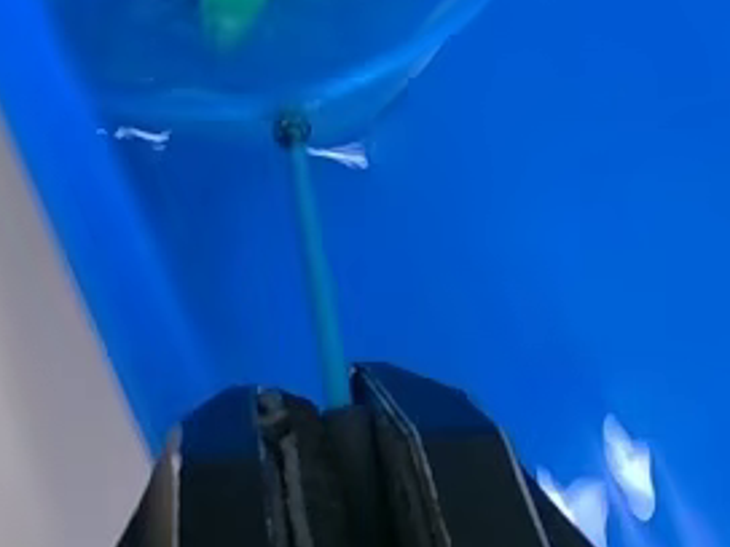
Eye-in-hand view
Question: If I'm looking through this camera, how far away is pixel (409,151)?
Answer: 17.4 cm

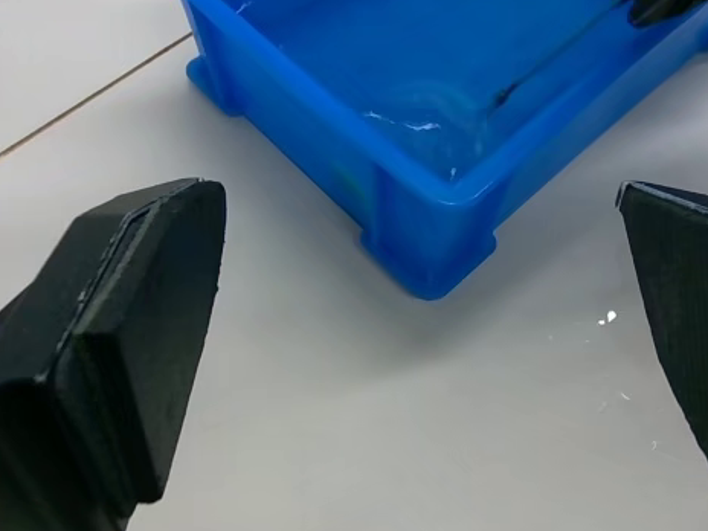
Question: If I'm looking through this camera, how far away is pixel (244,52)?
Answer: 22.0 cm

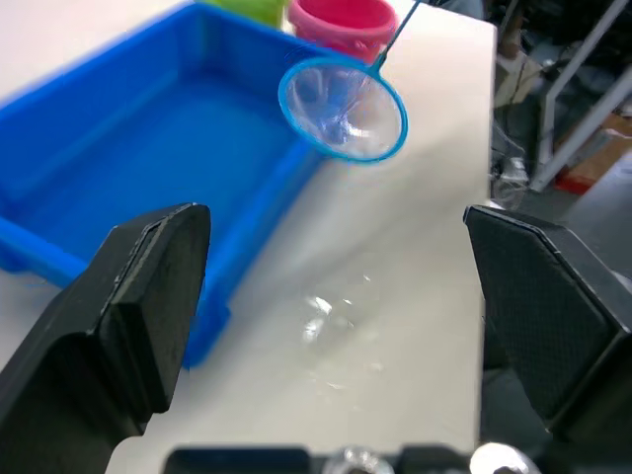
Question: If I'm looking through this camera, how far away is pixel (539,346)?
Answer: 6.9 cm

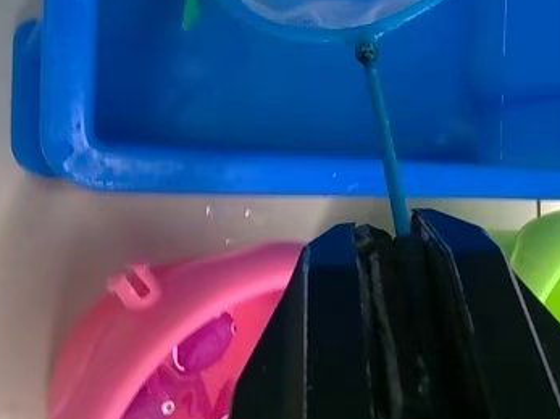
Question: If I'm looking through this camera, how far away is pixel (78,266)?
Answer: 19.7 cm

